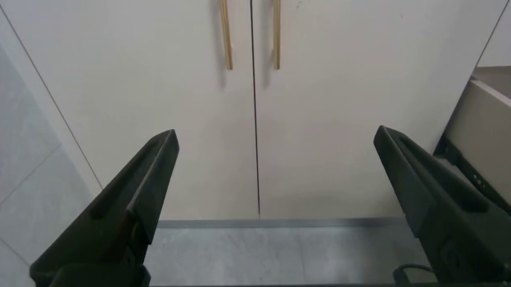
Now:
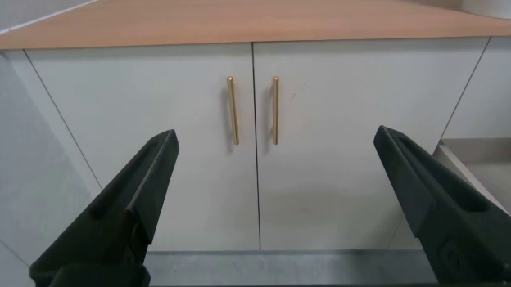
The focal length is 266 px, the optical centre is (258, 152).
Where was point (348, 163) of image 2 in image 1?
[362, 102]
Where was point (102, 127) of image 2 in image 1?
[71, 50]
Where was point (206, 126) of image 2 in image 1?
[194, 48]
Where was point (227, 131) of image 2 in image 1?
[219, 55]
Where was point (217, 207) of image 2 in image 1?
[209, 161]
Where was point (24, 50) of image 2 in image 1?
out of view
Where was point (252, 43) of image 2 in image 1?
out of view
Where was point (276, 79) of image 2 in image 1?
out of view
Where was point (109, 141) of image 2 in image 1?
[79, 70]
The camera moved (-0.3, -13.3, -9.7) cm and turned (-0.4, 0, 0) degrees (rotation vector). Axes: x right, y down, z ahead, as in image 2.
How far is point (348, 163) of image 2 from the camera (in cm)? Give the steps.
In image 1: (362, 102)
Lens distortion: small
Without the rotation = (362, 102) rotated by (0.4, 0, 0) degrees = (362, 100)
Parallax in y = 100 - 163 = -63 px
Pixels from centre = 100 - 152 = -52 px
Depth = (focal length * move down - pixels from centre * move ahead) / parallax = (266 * (-13.3) - (-52) * (-9.7)) / (-63) = (-3537.8 - 504.4) / (-63) = -4042.2 / (-63) = 64.2 cm
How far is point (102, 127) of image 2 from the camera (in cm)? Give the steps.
In image 1: (71, 50)
Lens distortion: too large to triangulate
Depth ~ 55.9 cm
